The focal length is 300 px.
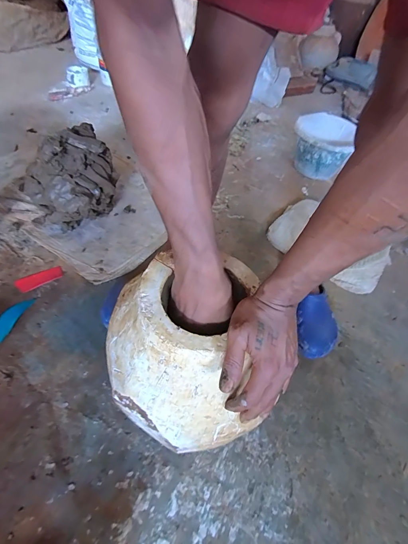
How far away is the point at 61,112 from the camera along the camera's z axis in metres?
1.290

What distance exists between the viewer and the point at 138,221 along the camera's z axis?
0.954 m

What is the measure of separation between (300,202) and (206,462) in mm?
822

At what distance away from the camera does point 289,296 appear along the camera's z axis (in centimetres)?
34.1

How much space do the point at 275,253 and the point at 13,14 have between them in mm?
1913

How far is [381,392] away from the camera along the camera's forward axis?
0.677 meters

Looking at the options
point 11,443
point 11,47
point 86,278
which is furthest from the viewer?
point 11,47

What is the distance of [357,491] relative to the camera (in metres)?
0.561

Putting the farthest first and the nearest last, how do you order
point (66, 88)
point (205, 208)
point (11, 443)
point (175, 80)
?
point (66, 88)
point (11, 443)
point (205, 208)
point (175, 80)

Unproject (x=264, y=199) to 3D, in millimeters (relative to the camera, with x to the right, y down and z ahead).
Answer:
(212, -254, 1071)

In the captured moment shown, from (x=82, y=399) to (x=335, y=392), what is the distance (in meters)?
0.546

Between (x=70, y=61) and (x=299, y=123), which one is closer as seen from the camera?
(x=299, y=123)

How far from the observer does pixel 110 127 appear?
132.5cm

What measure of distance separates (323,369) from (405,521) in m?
0.284

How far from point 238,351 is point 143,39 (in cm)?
30.9

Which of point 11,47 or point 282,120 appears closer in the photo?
point 282,120

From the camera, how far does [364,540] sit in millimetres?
517

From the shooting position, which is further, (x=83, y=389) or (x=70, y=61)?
(x=70, y=61)

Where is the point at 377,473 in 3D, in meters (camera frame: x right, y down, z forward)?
(0.331, 0.384, 0.581)

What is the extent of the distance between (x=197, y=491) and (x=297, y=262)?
1.567 ft

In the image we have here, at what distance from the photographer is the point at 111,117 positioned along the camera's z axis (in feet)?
4.337

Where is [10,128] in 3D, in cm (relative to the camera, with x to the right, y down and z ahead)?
(-76.0, -56.4, 119.7)

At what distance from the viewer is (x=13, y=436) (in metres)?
0.568
